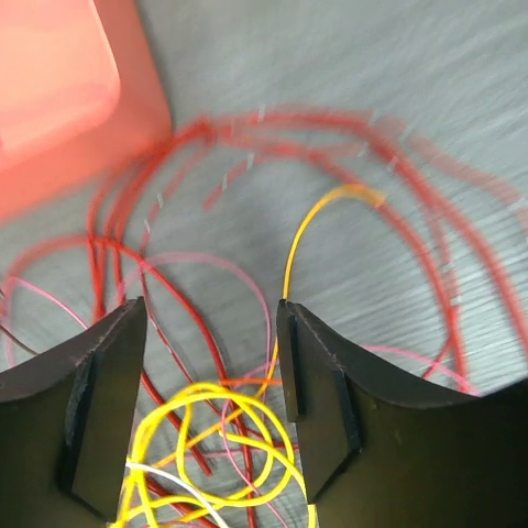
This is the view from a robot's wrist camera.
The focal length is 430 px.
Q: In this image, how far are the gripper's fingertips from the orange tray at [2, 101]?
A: 0.200 m
